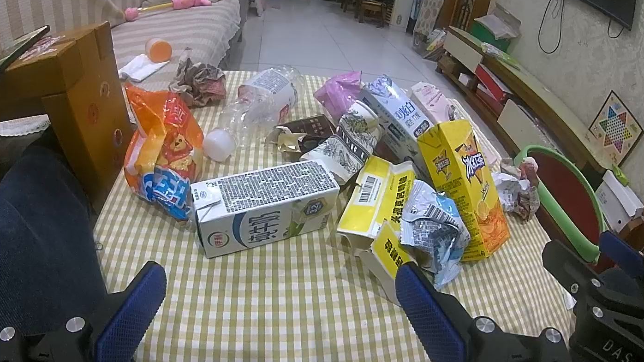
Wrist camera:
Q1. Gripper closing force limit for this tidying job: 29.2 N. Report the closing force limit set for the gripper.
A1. The gripper's closing force limit is 29.2 N.

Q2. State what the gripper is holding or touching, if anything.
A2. Nothing

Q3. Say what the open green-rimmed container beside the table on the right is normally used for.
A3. It is normally used for holding rubbish.

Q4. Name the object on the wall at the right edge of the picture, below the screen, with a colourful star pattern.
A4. A Chinese checkers board

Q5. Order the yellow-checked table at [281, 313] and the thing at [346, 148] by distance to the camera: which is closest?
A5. the yellow-checked table

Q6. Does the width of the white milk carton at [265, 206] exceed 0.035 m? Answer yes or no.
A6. yes

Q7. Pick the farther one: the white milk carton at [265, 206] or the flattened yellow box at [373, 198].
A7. the flattened yellow box

